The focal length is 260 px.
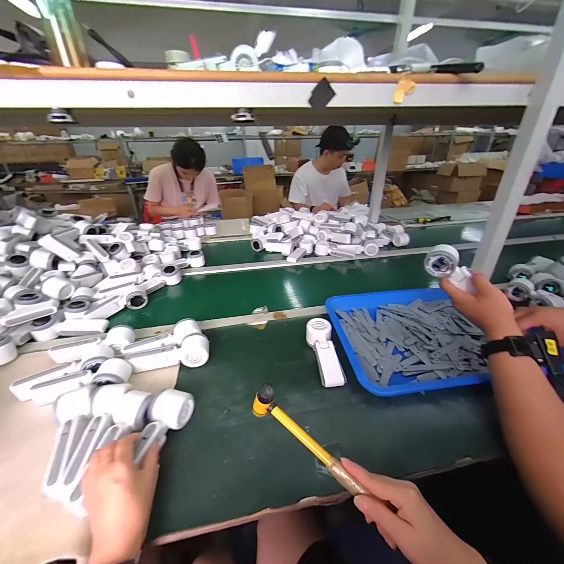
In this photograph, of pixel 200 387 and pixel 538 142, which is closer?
pixel 200 387

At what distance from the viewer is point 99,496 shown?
0.314 meters

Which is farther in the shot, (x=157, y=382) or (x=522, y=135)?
(x=522, y=135)

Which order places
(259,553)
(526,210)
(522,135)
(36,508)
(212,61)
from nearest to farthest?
(36,508)
(259,553)
(212,61)
(522,135)
(526,210)

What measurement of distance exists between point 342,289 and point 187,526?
0.987 m

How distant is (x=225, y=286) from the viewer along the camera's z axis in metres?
1.012

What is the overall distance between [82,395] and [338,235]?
100.3cm

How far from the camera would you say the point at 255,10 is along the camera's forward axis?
3.614 feet

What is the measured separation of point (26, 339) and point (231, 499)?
642 mm

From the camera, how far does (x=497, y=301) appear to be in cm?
46.2

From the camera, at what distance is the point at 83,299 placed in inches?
29.25

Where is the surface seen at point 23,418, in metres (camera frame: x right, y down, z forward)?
(-0.481, 0.253, 0.479)

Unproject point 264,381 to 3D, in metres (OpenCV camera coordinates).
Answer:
(-0.037, 0.211, 0.549)

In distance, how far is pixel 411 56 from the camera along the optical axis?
892mm

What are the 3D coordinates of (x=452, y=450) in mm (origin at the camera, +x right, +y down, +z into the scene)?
(281, 279, 425)

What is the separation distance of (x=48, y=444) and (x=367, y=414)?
55.1 centimetres

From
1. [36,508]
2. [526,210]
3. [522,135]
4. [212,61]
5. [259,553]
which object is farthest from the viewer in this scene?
[526,210]

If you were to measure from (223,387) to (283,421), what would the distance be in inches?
8.28

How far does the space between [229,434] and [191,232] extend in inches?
42.65

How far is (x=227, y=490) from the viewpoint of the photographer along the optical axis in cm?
38.2

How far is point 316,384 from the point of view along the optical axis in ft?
1.731

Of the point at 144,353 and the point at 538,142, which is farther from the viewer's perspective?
the point at 538,142

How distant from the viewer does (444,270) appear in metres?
0.528
